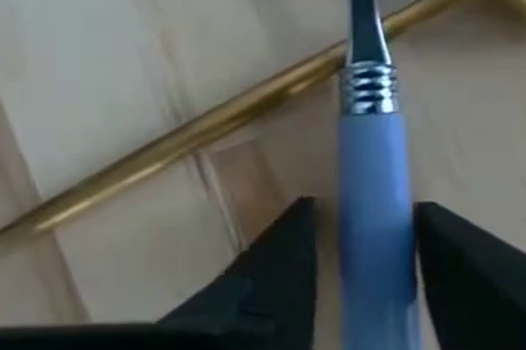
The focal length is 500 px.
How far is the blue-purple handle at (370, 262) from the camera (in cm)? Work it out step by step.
True span ≈ 1.4 cm
Endpoints: (342, 264), (414, 260)
Span in the image = √((414 − 342)² + (264 − 260)²) = 72 px
Depth = focal length × true span ÷ span in the image = 500 × 1.4 ÷ 72 = 9.7 cm
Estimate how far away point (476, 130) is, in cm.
10.6
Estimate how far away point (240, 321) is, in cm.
5.7
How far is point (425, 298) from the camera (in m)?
0.104
